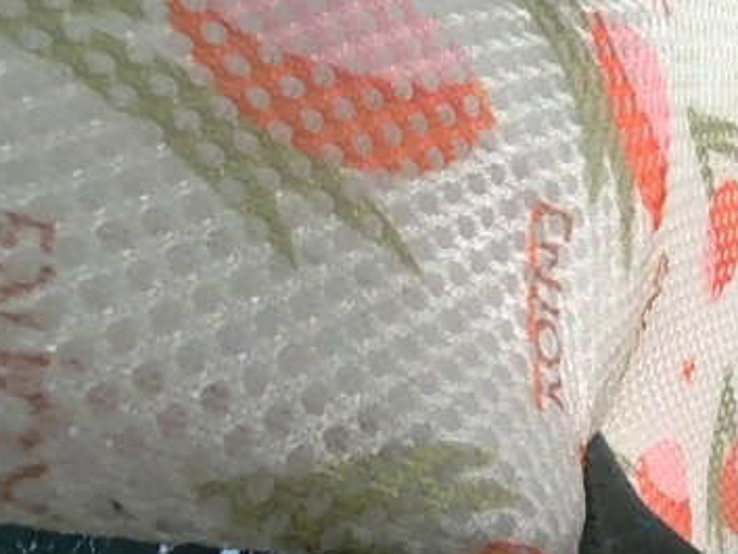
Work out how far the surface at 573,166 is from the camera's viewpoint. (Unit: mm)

95 millimeters

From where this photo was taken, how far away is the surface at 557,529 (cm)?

8.9 centimeters

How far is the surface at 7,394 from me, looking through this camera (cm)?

7.6 centimeters

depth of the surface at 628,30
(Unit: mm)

112 millimeters

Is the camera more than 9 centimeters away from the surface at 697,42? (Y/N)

Y

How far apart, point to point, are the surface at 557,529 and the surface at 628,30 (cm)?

6.3 centimeters

